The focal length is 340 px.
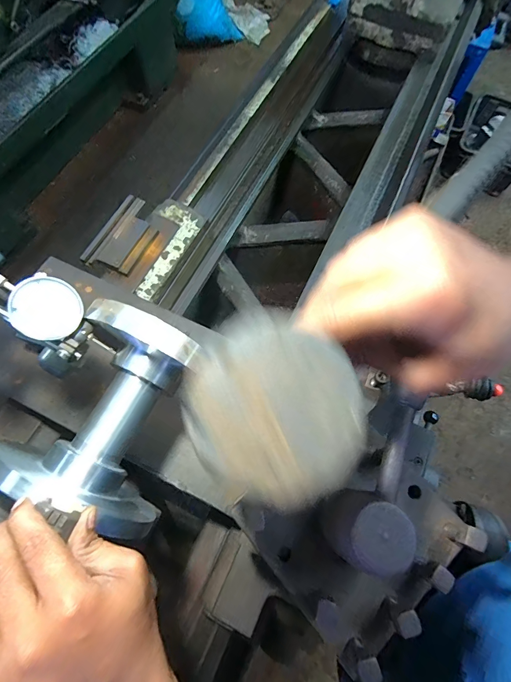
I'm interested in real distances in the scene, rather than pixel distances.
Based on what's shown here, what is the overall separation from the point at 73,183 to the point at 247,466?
2205mm

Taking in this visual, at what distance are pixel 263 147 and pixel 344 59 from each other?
2.128 feet

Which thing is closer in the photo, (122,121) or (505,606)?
(505,606)

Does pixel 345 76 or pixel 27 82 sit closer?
pixel 345 76

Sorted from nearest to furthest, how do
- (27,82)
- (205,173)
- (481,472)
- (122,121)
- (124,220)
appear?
(124,220) → (205,173) → (481,472) → (27,82) → (122,121)

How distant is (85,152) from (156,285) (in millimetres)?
1740

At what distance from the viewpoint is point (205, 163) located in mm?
989

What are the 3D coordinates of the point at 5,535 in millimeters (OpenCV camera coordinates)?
(-155, 121, 210)

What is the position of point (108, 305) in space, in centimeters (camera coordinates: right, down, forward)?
(-13.5, -3.3, 31.0)

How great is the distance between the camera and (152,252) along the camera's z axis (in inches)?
25.28

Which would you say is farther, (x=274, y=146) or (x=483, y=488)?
(x=483, y=488)

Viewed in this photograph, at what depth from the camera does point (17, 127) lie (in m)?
1.576

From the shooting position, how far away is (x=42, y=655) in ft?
0.580

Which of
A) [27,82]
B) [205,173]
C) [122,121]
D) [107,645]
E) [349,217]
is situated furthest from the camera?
[122,121]

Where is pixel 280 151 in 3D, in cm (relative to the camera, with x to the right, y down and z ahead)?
(6.2, -47.7, 85.0)

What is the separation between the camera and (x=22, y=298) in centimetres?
29.3

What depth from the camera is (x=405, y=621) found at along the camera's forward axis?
0.734ft

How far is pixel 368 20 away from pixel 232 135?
19.17 inches

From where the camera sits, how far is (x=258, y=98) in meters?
1.099

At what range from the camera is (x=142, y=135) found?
2103 millimetres

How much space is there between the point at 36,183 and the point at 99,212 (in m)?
0.345

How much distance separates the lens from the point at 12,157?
1589 mm

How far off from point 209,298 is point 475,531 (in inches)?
24.71
